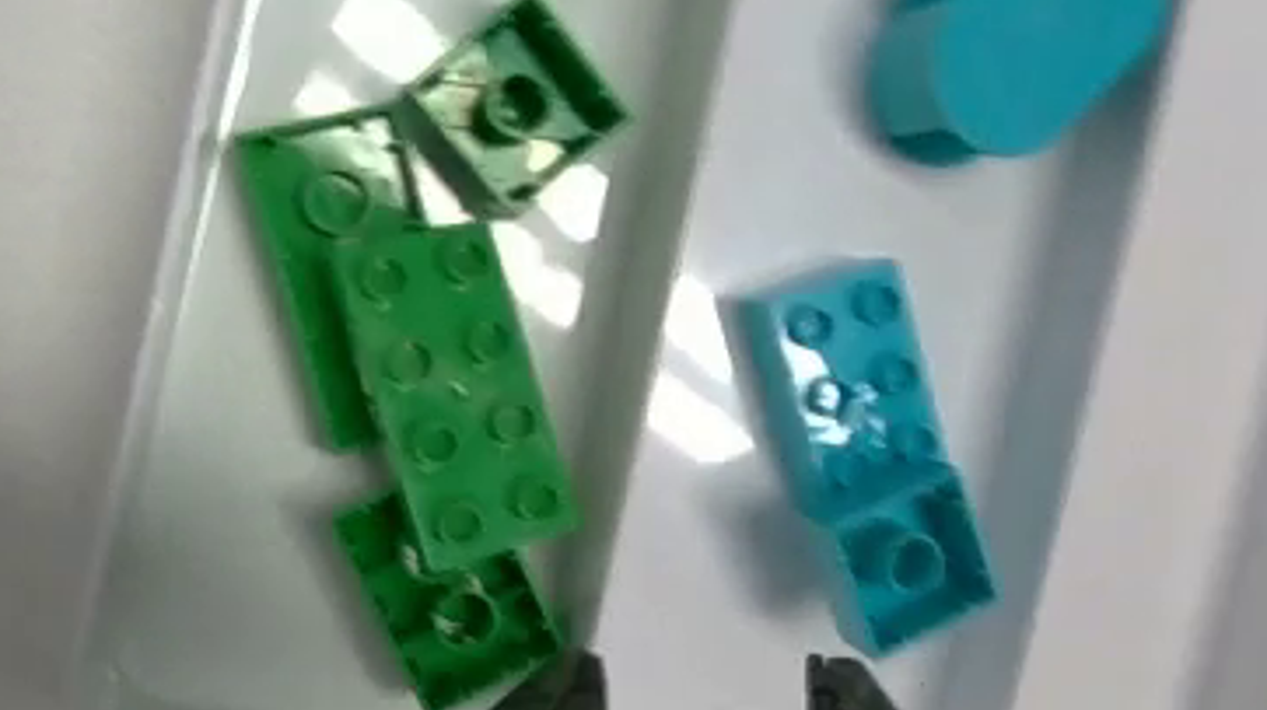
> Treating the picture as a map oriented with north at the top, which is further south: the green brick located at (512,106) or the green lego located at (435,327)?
the green lego
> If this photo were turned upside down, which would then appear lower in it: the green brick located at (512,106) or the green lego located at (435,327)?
the green brick
